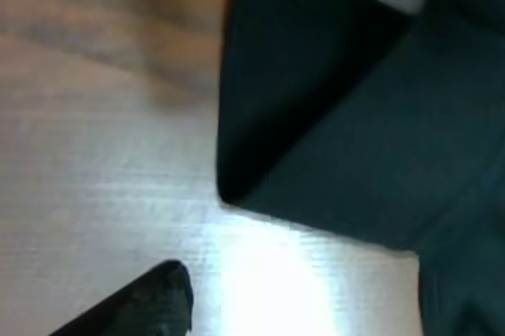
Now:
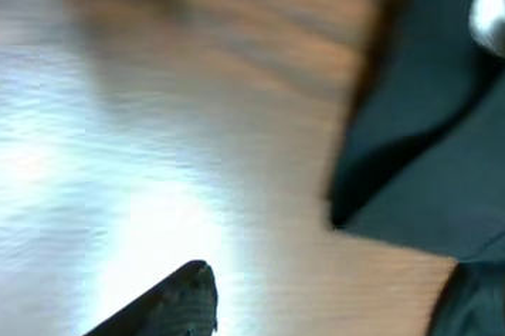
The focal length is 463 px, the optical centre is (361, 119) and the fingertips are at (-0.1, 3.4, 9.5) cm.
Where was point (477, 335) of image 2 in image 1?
[482, 333]
